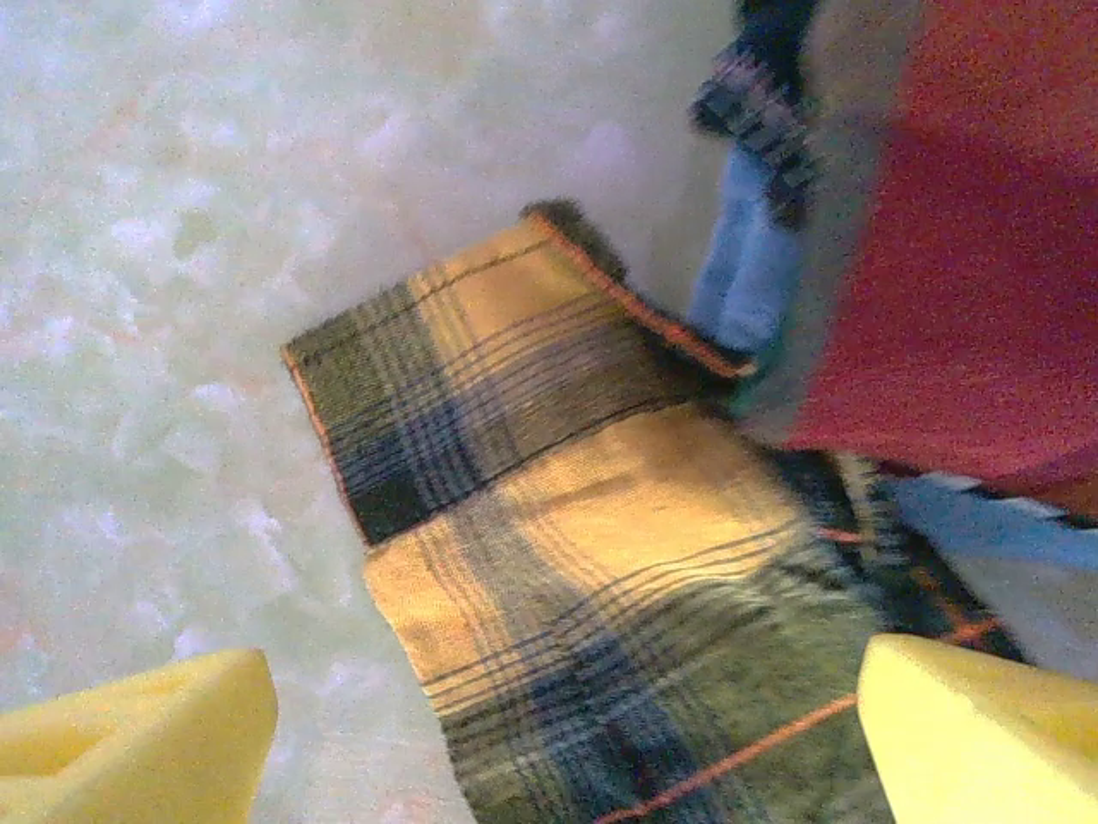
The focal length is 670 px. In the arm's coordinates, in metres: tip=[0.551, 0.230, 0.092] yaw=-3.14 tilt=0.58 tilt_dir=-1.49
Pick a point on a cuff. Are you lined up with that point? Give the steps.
Cuff: pixel (464, 404)
Spot straight below the gripper: (580, 608)
Offset right in the image ≈ -0.025 m
Offset up in the image ≈ 0.048 m
Image right, in the arm's axes = (cos(yaw), sin(yaw)) = (cos(-3.14), sin(-3.14)) = (-1.000, -0.002)
Image up, in the arm's axes = (-sin(yaw), cos(yaw)) = (0.002, -1.000)
Move = offset right × image right + offset up × image up = -0.025 × (-1.000, -0.002) + 0.048 × (0.002, -1.000) = (0.025, -0.048) m
Target = tip + move = (0.551, 0.230) + (0.025, -0.048) = (0.576, 0.182) m
Distance to move = √(0.025² + (-0.048)²) = 0.054 m
Lined up (within 0.02 m)? 0.054 ≥ 0.02, so no
